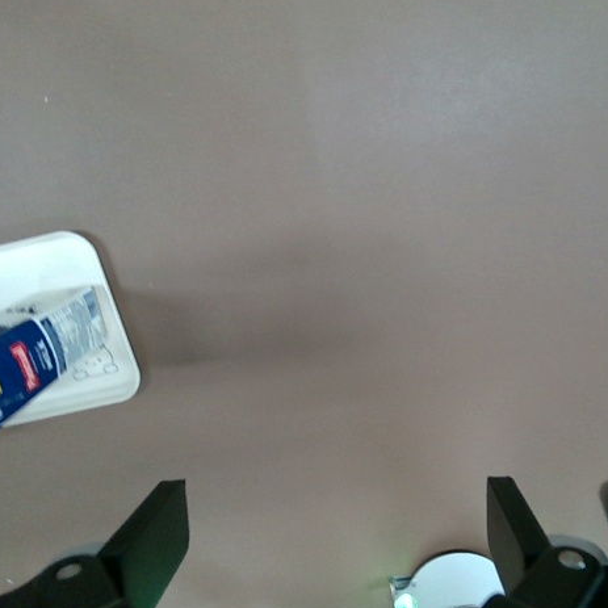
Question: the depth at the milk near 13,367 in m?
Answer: 0.467

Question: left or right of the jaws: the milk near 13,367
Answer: left

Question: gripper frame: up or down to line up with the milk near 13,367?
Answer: down

